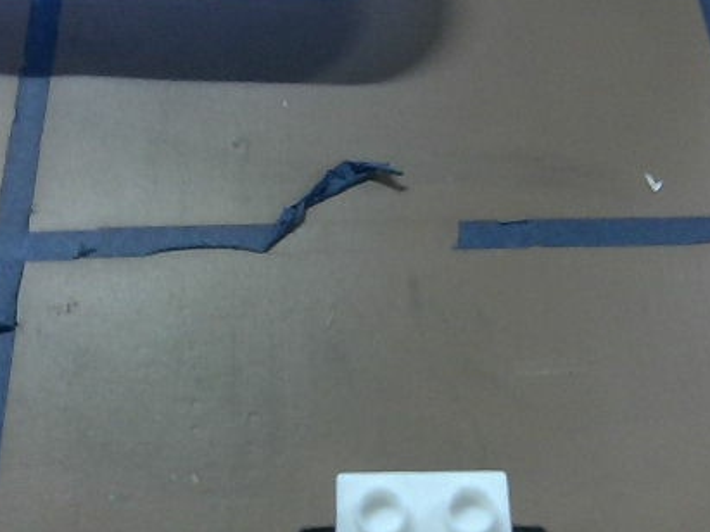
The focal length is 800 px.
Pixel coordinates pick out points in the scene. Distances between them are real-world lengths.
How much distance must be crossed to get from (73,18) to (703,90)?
0.724ft

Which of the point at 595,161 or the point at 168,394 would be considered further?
the point at 595,161

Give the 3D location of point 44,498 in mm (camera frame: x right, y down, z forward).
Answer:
(-82, 61, 211)

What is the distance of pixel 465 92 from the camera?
0.273 metres

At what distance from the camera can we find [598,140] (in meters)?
0.266

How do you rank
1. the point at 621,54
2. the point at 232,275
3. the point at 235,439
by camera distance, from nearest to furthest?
the point at 235,439 → the point at 232,275 → the point at 621,54

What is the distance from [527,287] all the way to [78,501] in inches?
5.53

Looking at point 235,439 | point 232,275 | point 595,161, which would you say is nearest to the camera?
point 235,439

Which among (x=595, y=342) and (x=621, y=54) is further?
(x=621, y=54)

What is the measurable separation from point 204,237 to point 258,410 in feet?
0.188

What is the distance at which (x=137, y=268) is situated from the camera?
9.48 inches

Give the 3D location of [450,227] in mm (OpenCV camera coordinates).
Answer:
(30, -12, 250)

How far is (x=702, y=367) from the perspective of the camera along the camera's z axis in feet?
0.760

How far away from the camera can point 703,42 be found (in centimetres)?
28.7

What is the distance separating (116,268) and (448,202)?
0.104 metres

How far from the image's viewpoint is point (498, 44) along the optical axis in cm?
28.3

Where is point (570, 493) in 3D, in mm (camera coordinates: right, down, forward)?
(59, 62, 215)

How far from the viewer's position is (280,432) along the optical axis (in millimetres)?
220

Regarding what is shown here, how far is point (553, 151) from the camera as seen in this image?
10.38 inches

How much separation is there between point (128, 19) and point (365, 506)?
8.06 inches

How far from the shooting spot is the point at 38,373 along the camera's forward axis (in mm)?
226

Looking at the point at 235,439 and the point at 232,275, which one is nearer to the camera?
the point at 235,439

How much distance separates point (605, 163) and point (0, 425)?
0.200 metres
